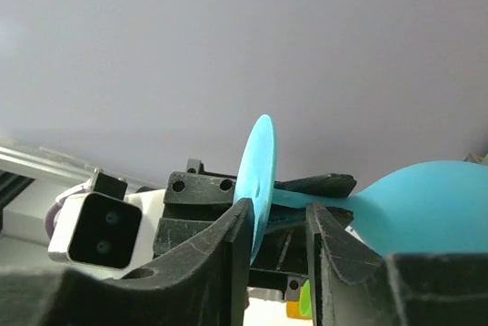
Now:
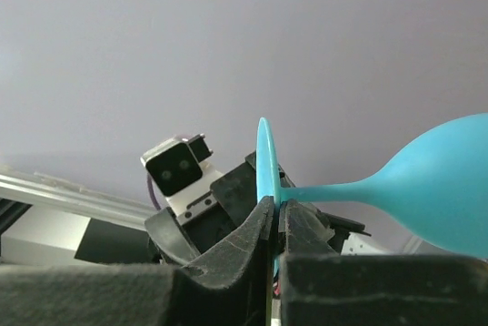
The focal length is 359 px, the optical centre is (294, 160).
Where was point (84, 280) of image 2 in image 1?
on the gripper
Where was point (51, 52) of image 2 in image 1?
[58, 24]
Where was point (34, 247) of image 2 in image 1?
[36, 221]
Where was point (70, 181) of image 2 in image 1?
[75, 157]
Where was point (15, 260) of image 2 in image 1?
[16, 233]
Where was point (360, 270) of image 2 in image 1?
on the gripper
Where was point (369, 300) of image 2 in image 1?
on the gripper
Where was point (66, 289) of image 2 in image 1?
on the gripper
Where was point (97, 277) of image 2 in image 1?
on the gripper
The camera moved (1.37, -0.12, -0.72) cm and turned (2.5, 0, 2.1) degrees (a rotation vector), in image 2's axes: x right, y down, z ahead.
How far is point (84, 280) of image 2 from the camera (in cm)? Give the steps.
Match in image 1: it moves with the camera, so can't triangulate
Depth by eye: about 3.3 cm
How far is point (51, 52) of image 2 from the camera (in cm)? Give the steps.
Match in image 1: (58, 24)
Lens distortion: small
Corrected for the turn = (58, 24) rotated by (-2.5, 0, -2.1) degrees = (57, 50)
Parallax in x = 57 - 51 = 6 px, too small to triangulate
Depth by eye: about 57.6 cm
